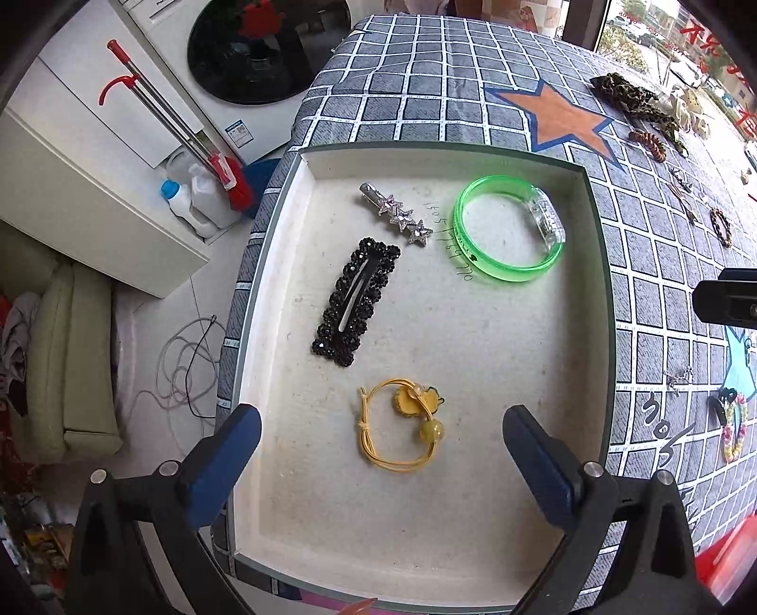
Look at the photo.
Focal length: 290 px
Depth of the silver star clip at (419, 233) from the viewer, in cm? 18.1
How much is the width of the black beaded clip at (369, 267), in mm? 27
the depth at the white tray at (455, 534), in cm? 14.2
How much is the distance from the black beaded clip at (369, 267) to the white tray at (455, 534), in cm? 17.8
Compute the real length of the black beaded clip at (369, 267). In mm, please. 80
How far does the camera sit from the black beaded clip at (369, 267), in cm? 17.9
